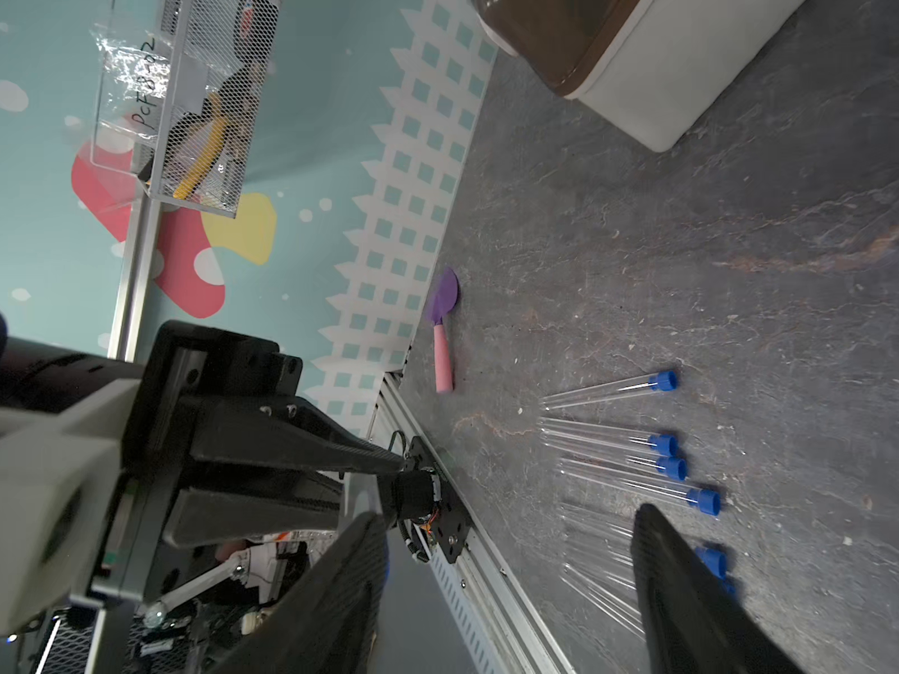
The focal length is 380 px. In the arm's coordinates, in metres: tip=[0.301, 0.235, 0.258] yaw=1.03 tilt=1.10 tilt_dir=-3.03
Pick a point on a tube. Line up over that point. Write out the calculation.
Tube: pixel (655, 382)
Going straight down, the gripper lands at: (798, 496)
Offset right in the picture ≈ -0.082 m
Offset up in the picture ≈ 0.079 m
Picture right, in the arm's axes = (cos(yaw), sin(yaw)) = (cos(1.03), sin(1.03)) = (0.515, 0.857)
Picture up, in the arm's axes = (-sin(yaw), cos(yaw)) = (-0.857, 0.515)
Move = offset right · picture right + offset up · picture up = -0.082 · (0.515, 0.857) + 0.079 · (-0.857, 0.515) = (-0.110, -0.030) m
New position = tip + move = (0.301, 0.235) + (-0.110, -0.030) = (0.191, 0.205) m
Distance to move = √((-0.110)² + (-0.030)²) = 0.114 m
Already lined up (within 0.02 m)? 0.114 ≥ 0.02, so no
